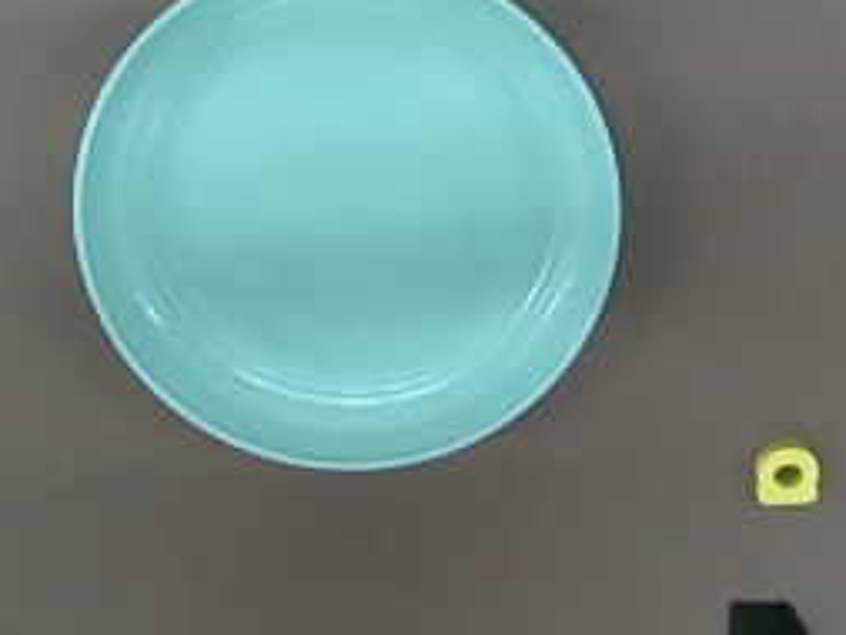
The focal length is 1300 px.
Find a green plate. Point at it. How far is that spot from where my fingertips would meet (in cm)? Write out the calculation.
Where the fingertips would meet: at (350, 631), depth ≈ 16.4 cm
Green plate: at (349, 192), depth ≈ 49.1 cm
Ahead = object depth - fingertip depth = 49.1 - 16.4 = 32.7 cm
Right of the fingertips ≈ -2.1 cm
Down from the fingertips ≈ -4.3 cm
Straight-line distance = √(ahead² + right² + down²) = √(32.7² + (-2.1)² + (-4.3)²) = 33.0 cm
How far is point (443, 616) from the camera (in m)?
0.541
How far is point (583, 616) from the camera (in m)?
0.542
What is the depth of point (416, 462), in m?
0.523
